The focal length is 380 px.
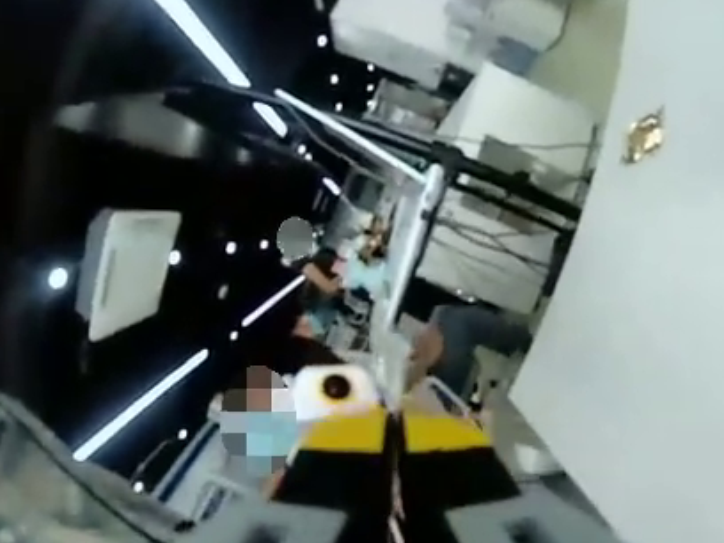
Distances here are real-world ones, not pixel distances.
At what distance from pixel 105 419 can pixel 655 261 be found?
12.789 feet

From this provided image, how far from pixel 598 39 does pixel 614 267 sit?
8.300 ft

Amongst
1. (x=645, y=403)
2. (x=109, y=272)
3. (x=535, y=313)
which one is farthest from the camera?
(x=109, y=272)

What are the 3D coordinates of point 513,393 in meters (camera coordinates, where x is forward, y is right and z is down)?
(0.404, 0.178, 0.149)

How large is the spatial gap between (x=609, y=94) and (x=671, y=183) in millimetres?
1901

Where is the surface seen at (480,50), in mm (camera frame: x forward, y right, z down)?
(3421, 1261, -2428)

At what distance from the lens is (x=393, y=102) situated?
485.3 cm

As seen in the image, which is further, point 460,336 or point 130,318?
point 130,318

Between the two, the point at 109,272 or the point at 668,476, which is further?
the point at 109,272

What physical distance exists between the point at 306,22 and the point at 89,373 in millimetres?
4254

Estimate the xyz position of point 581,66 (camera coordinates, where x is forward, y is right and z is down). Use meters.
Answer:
(1.980, 1.515, -1.428)

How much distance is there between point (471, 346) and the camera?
55.32 inches

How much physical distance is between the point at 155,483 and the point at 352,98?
6.08 meters

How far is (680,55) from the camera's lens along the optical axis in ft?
0.78

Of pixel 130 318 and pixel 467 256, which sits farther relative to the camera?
pixel 130 318

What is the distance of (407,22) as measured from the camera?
3489 millimetres

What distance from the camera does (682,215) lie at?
0.725 feet

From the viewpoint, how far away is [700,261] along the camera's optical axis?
0.19 metres

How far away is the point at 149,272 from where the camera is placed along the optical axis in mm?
2555

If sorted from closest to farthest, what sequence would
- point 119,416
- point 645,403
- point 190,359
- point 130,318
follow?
point 645,403
point 130,318
point 119,416
point 190,359

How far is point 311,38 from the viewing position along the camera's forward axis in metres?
3.89

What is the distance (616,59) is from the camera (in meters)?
1.52

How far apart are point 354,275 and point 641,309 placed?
0.59 m
